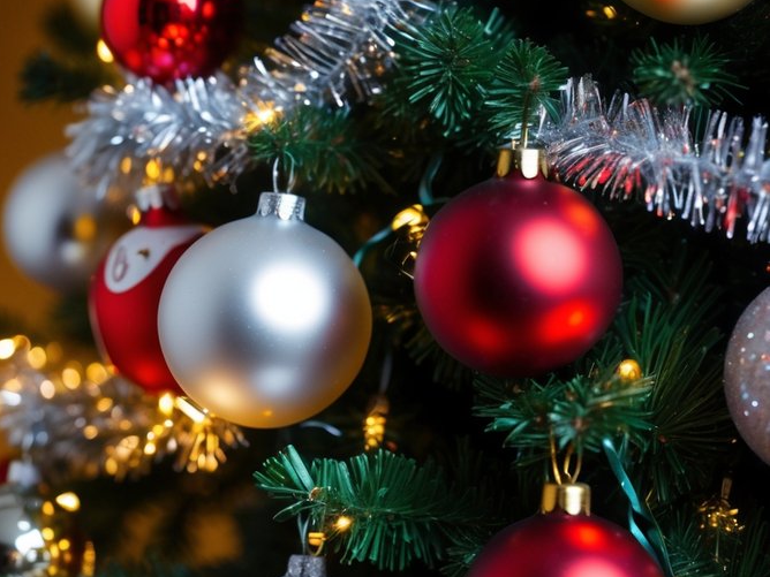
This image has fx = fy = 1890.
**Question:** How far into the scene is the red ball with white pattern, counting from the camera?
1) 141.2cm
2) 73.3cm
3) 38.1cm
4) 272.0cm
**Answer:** 2)

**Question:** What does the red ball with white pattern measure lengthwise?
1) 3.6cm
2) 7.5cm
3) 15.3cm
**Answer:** 2)

